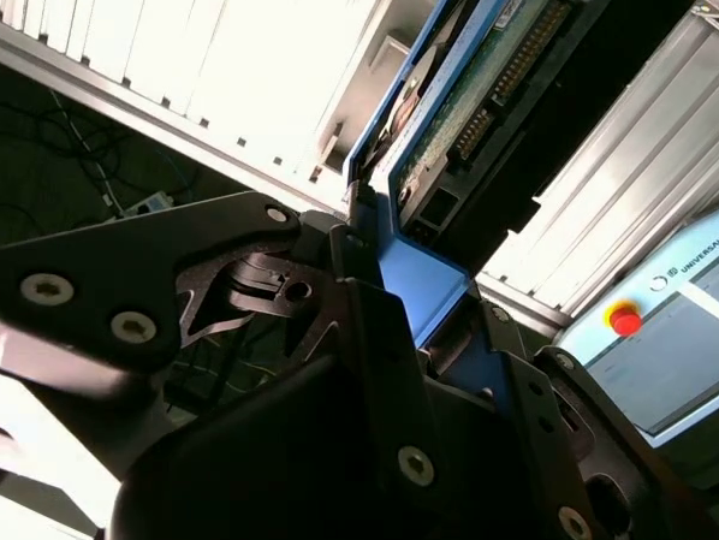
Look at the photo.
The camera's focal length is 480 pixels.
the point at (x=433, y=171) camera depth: 13 centimetres
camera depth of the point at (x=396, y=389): 8 centimetres
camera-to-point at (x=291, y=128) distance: 47 centimetres
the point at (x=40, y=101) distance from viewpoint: 129 centimetres
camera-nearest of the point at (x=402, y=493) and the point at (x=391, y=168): The point at (x=402, y=493)
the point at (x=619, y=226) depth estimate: 50 centimetres
